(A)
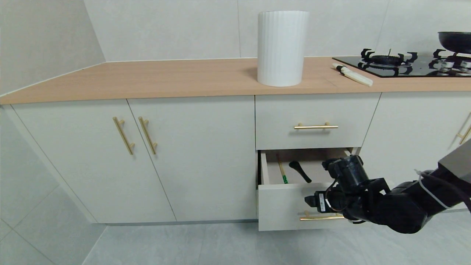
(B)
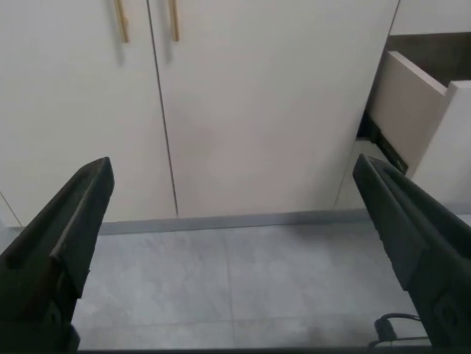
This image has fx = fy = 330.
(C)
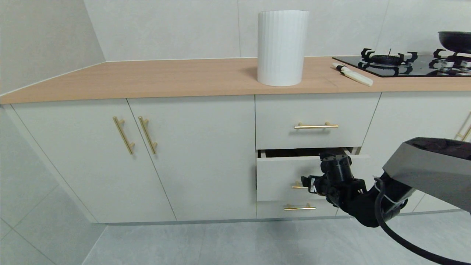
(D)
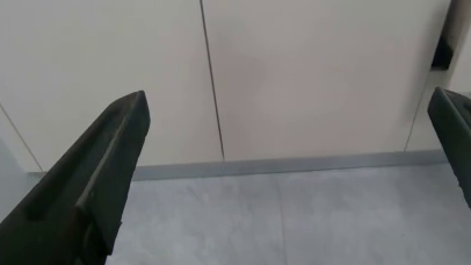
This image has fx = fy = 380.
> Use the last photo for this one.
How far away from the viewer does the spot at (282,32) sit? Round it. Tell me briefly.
It's 25 inches away.
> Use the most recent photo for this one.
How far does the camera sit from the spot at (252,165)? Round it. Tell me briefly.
It's roughly 37 inches from the lens.
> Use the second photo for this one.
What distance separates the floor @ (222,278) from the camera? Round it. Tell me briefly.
I'd estimate 33 inches.
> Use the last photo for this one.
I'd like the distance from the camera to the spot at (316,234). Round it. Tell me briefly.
Approximately 33 inches.
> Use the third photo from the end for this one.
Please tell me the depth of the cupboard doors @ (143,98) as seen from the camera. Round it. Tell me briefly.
Close to 24 inches.
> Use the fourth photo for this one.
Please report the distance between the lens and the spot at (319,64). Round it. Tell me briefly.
It's roughly 27 inches from the lens.
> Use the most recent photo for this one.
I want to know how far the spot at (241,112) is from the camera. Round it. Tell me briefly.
30 inches from the camera.
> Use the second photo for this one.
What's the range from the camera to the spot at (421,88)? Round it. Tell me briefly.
21 inches, roughly.
